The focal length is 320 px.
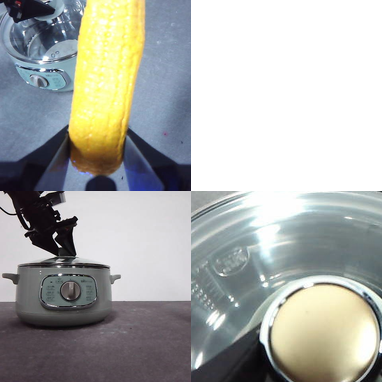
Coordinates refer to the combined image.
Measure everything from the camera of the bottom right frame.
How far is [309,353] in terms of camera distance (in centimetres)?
10.3

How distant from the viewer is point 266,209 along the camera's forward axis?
204 millimetres

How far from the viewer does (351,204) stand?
0.201 meters

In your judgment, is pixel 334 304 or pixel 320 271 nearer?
pixel 334 304

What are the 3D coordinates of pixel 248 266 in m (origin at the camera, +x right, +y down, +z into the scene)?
(-0.024, -0.013, 0.209)

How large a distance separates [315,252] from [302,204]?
3.3 centimetres

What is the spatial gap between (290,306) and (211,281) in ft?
0.353

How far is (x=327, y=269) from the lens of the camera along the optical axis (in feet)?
0.690

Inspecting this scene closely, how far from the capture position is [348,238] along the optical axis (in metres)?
0.205

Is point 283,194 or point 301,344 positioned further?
point 283,194

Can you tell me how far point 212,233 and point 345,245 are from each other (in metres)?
0.085

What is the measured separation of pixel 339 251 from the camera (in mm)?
208

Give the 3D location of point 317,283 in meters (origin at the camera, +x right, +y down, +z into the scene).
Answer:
(0.011, -0.001, 0.112)

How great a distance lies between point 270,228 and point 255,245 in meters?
0.015

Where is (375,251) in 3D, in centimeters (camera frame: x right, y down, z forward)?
(5.8, -2.3, 20.2)

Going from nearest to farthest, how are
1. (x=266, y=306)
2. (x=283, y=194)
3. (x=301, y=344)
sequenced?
(x=301, y=344), (x=266, y=306), (x=283, y=194)

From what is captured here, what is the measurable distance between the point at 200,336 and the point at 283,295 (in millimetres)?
111

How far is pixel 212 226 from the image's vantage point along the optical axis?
0.657ft

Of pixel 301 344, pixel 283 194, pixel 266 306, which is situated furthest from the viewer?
pixel 283 194

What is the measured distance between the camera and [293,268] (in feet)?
0.695

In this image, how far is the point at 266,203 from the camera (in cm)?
20.3

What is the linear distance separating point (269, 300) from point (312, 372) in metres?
0.056

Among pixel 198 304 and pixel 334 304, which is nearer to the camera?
pixel 334 304
